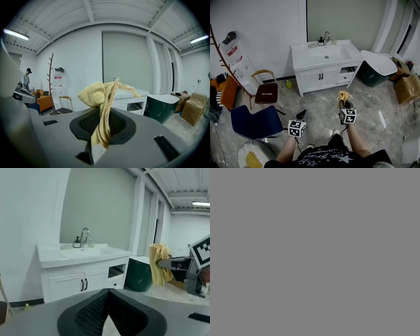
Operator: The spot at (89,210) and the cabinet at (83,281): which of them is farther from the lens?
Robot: The spot at (89,210) sits farther back.
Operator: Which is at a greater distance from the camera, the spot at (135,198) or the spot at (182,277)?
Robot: The more distant is the spot at (135,198).
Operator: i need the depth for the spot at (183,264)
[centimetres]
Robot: It's roughly 20 cm from the lens.
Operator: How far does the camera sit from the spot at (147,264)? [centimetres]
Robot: The spot at (147,264) sits about 124 cm away.
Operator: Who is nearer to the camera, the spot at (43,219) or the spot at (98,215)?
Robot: The spot at (43,219).
